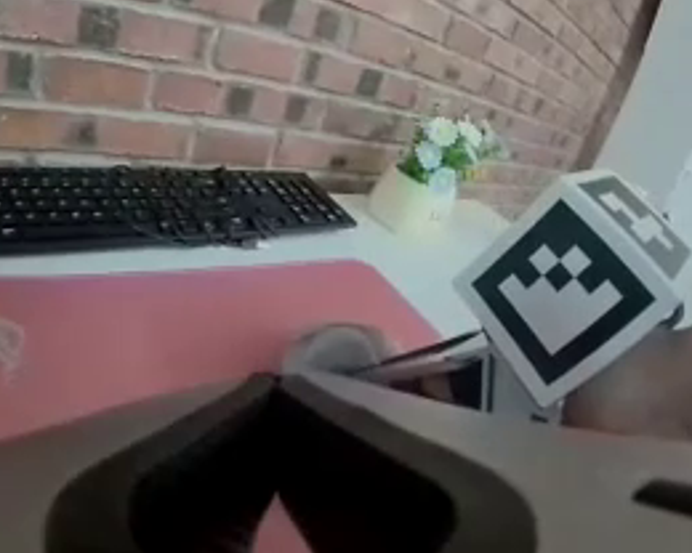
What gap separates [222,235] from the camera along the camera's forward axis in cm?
36.1

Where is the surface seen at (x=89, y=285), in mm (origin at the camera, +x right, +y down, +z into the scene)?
(-191, 14, 266)

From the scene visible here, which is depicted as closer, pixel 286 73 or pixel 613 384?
pixel 613 384

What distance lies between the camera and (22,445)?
0.064 meters

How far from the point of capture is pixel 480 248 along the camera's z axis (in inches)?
24.41

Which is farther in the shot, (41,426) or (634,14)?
(634,14)

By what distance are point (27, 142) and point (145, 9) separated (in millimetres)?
188

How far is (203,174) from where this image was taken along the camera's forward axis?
42.7 cm

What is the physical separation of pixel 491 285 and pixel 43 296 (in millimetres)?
281

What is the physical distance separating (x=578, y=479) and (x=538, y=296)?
98 mm

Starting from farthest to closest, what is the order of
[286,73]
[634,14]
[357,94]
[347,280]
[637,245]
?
[634,14] > [357,94] > [286,73] > [347,280] > [637,245]

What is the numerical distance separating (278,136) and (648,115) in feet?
3.681

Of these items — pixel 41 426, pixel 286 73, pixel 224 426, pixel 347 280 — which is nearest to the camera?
pixel 224 426

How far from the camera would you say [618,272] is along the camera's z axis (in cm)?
13.6

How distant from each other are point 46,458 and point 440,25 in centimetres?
67.0

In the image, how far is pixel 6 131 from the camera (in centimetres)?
29.6

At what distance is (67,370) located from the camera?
0.691 ft

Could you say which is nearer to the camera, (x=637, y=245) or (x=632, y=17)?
(x=637, y=245)

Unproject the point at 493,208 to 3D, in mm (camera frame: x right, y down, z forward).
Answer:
(385, -165, 1021)

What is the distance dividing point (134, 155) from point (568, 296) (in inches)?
17.11

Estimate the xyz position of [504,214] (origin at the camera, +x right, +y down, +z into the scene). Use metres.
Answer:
(0.439, -0.160, 1.086)

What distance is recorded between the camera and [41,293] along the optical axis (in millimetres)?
239

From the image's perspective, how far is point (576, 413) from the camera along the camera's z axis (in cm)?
16.0
